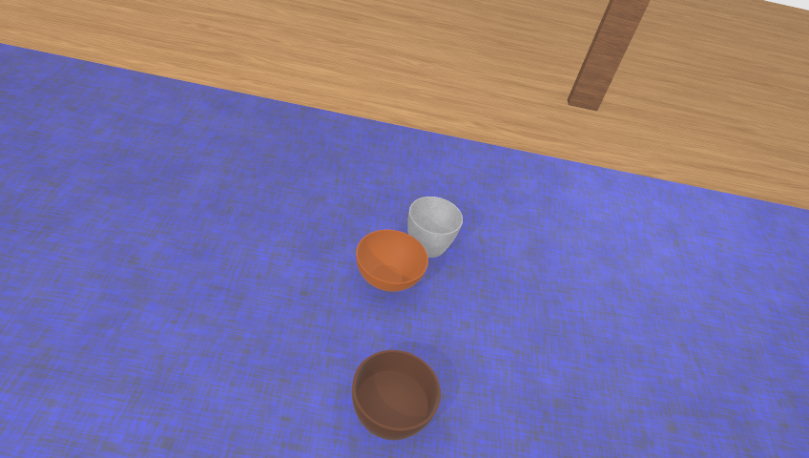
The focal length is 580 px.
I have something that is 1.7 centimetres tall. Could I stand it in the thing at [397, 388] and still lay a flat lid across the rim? yes
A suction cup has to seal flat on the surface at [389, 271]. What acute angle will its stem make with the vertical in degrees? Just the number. 1
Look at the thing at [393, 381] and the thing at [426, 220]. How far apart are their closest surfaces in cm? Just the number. 19.1
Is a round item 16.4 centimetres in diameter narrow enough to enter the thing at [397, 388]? no
